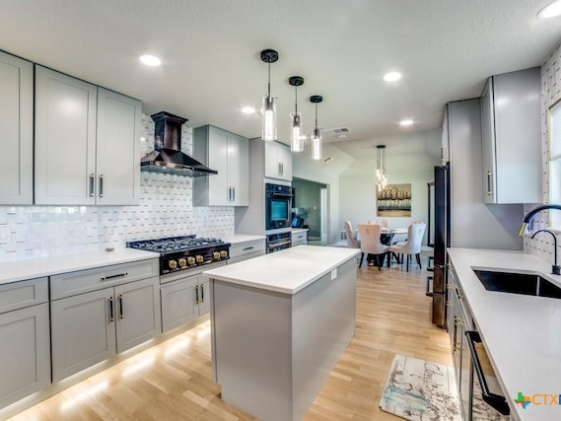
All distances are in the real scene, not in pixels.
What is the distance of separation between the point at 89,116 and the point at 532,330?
3.28m

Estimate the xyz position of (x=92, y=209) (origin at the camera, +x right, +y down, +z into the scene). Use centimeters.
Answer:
(-189, -1, 279)

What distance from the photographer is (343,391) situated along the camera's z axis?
197 centimetres

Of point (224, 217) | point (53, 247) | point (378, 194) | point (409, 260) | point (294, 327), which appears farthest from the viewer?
point (378, 194)

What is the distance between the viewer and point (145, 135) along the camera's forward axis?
129 inches

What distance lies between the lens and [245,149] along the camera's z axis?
4389 millimetres

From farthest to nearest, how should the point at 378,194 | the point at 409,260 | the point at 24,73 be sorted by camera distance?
1. the point at 378,194
2. the point at 409,260
3. the point at 24,73

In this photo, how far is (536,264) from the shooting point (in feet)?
6.63

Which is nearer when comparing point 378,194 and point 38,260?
point 38,260

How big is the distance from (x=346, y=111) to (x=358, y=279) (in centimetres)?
300

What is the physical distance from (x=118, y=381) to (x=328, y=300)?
5.75ft

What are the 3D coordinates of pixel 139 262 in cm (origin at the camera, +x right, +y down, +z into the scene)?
(-128, 48, 251)

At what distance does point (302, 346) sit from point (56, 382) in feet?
5.87

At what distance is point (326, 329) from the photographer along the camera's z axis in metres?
2.09

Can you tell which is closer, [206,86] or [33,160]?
[33,160]

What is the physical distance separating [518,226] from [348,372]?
2.17 meters

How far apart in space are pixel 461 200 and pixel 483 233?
39 cm

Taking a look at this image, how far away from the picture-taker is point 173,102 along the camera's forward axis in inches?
116

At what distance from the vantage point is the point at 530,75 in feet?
7.45

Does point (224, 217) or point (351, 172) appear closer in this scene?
point (224, 217)

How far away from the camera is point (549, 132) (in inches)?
83.0

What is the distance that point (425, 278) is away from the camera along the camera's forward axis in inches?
196

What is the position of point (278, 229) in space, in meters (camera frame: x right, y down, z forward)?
(-0.03, 0.32, 4.62)
